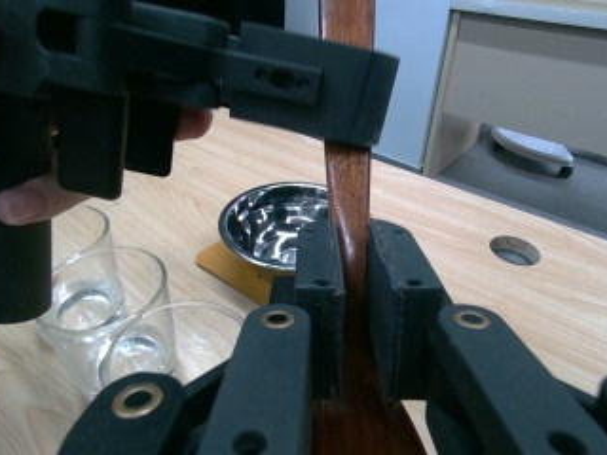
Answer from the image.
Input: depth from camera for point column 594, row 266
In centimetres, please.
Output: Approximately 39.8 cm.
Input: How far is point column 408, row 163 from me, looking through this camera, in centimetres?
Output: The camera is 173.4 cm from point column 408, row 163.
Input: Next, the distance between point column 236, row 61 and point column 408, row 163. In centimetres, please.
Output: The distance is about 171.7 cm.
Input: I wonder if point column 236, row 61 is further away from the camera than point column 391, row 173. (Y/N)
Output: N
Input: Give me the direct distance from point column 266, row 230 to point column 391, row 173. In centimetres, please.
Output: Estimated: 22.3 cm.
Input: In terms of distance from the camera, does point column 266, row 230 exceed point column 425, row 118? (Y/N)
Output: N
